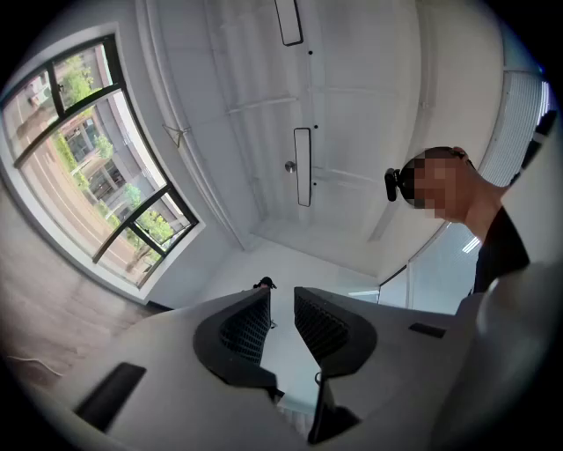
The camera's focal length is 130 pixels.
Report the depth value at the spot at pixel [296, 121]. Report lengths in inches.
63.7 inches

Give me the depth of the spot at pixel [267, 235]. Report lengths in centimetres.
315.1 centimetres

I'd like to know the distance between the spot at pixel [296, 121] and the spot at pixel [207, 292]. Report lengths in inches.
133.4 inches

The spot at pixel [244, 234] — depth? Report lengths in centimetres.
313.0 centimetres

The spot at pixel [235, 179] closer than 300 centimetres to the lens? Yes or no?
yes

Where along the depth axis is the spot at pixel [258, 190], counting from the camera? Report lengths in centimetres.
298.4 centimetres

